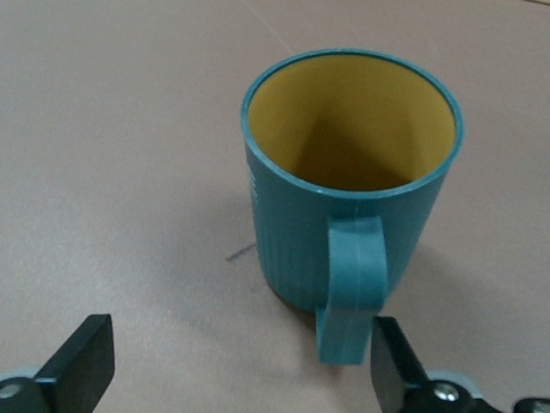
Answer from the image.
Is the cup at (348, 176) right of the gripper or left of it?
Right.
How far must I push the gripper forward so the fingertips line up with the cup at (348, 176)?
0.088 metres.
